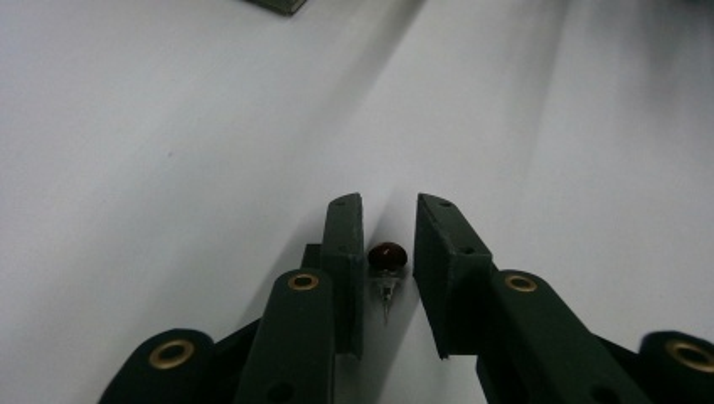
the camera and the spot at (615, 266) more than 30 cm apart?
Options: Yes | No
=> No
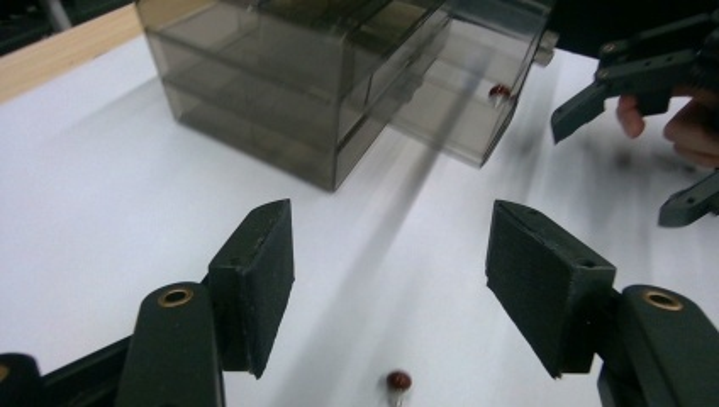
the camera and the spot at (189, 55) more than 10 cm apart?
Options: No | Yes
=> Yes
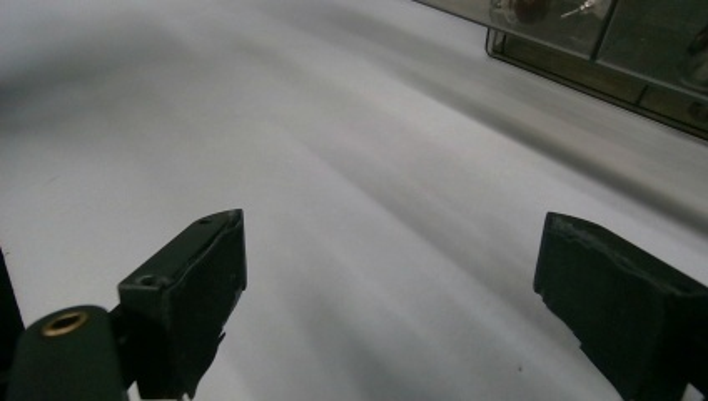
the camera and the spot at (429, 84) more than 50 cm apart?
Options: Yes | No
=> No
